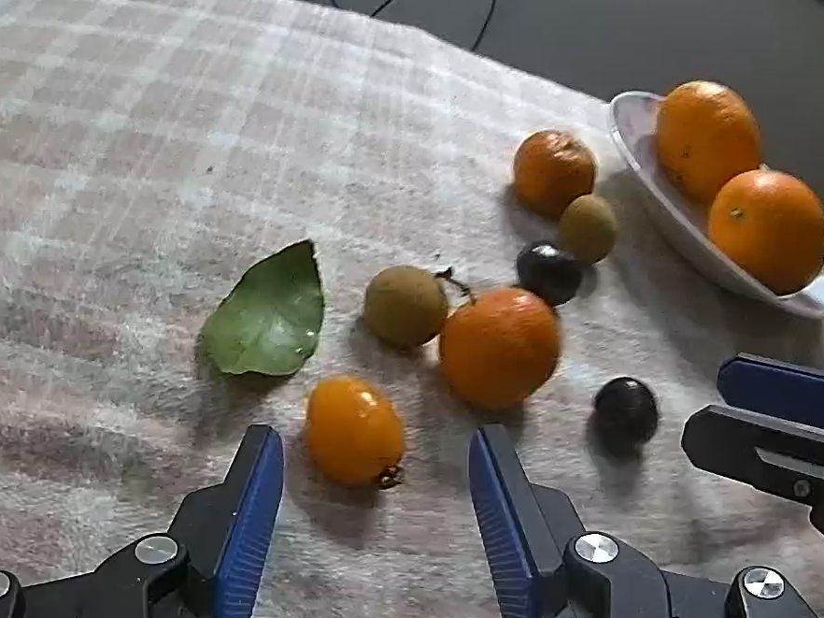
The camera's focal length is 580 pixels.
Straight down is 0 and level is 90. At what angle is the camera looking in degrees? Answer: Roughly 44°
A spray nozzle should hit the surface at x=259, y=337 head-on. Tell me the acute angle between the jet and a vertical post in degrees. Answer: Roughly 6°
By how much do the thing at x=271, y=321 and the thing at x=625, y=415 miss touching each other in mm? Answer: Roughly 92 mm
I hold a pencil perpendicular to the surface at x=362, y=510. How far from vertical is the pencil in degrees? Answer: Roughly 0°
